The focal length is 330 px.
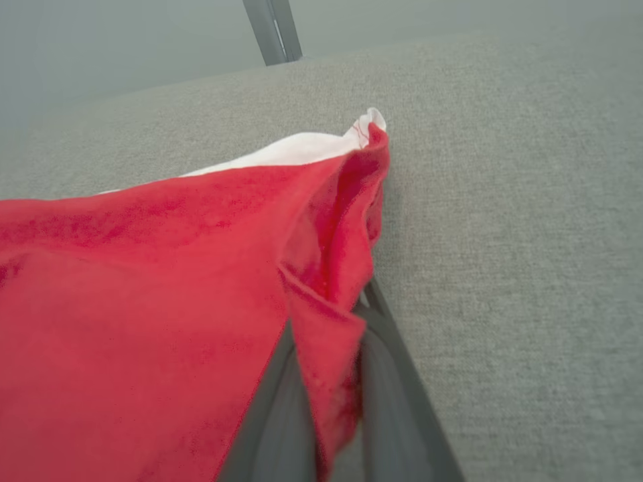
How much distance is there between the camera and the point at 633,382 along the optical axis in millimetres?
99

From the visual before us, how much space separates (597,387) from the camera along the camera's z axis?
0.329ft

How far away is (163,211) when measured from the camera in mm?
164

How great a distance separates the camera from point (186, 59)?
617 millimetres

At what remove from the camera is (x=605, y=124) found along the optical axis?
16.5 centimetres

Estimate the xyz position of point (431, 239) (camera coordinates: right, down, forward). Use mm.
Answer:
(48, -1, 144)

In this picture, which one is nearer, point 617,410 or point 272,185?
point 617,410

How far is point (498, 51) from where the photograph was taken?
23.3 centimetres

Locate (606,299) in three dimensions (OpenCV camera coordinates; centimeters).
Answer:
(10.2, 2.1, 11.5)

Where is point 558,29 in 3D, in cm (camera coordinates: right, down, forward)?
(18.0, -16.1, 24.0)

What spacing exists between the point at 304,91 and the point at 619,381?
0.24 m

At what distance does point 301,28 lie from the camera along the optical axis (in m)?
0.56

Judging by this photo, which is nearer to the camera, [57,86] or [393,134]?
[393,134]

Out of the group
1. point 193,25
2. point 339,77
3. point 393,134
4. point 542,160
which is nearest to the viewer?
point 542,160

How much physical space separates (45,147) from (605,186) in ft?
1.34

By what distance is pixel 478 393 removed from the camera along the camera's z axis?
0.11 meters

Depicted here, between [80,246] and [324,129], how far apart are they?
0.488ft

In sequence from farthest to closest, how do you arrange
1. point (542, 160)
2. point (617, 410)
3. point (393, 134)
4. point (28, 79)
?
point (28, 79) → point (393, 134) → point (542, 160) → point (617, 410)

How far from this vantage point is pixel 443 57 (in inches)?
9.53

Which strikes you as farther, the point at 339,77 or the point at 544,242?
the point at 339,77

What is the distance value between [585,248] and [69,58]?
2.838 feet

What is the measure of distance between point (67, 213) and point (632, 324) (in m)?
0.24

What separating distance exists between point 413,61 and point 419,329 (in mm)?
214
